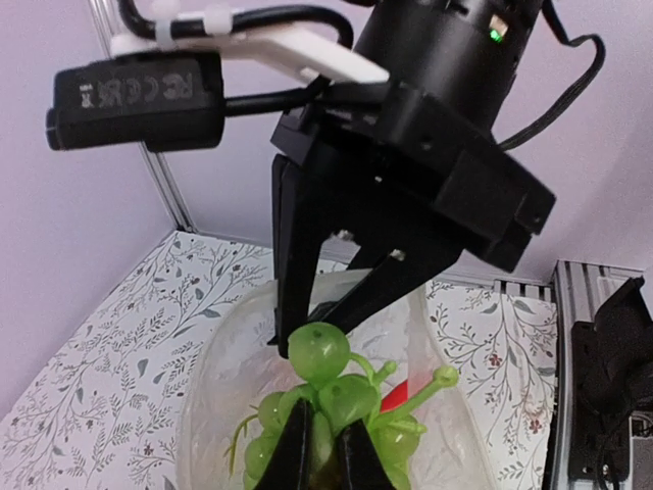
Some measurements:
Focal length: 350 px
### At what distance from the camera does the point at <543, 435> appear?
I'd say 26.7 cm.

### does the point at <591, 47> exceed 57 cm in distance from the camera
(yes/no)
no

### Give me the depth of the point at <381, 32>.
Around 9.5 cm.

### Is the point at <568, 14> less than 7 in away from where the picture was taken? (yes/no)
no

